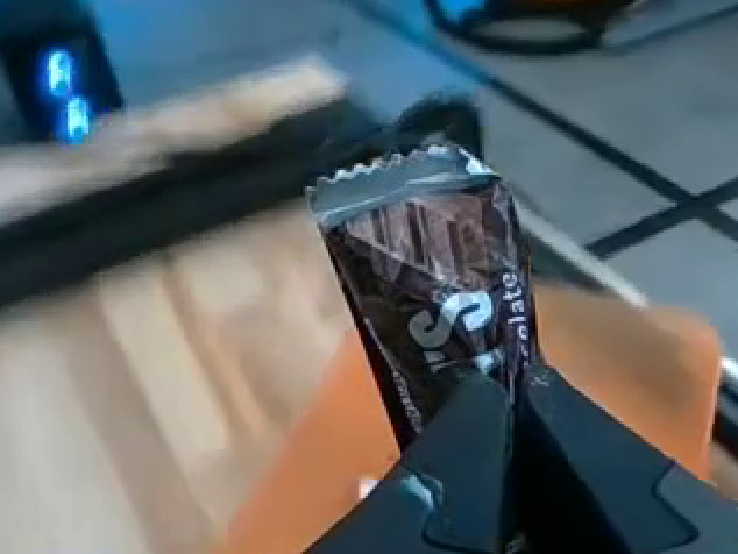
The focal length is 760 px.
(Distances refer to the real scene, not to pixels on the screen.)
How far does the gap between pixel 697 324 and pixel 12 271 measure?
0.332m

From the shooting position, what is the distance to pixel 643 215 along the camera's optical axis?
6.061 ft

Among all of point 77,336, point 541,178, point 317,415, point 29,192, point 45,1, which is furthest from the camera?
point 541,178

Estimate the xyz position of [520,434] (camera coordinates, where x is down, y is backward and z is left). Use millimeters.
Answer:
(19, -89, -18)

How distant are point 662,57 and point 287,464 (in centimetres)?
265.3

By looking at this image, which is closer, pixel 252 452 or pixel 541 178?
pixel 252 452

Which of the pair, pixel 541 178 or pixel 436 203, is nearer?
pixel 436 203

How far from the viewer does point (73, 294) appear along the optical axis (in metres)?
0.412

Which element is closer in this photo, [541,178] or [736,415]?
[736,415]

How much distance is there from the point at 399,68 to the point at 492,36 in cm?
38.0

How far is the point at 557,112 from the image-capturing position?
228.7 centimetres

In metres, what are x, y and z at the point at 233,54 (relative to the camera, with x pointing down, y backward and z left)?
(-0.809, -2.824, 0.479)

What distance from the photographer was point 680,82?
7.822ft

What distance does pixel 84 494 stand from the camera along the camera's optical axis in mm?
312

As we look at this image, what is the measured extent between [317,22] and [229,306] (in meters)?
2.805

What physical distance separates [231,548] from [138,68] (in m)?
2.819

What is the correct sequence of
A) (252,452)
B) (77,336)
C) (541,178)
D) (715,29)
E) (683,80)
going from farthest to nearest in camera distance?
(715,29)
(683,80)
(541,178)
(77,336)
(252,452)

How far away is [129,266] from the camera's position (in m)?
0.427

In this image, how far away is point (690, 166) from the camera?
2.003m

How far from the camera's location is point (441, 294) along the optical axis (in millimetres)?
112

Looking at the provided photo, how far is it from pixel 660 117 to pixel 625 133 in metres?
0.154

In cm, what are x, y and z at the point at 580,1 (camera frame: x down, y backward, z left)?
(-102.7, -274.8, -79.3)

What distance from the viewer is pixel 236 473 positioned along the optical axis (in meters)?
0.311
